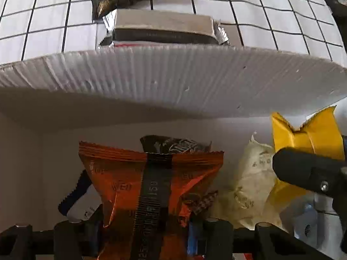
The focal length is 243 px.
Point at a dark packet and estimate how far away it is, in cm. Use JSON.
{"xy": [174, 143], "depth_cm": 20.8}
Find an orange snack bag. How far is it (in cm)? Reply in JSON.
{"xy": [149, 188], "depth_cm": 11.5}
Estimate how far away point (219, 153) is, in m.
0.136
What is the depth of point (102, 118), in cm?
18.7
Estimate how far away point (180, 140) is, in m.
0.210
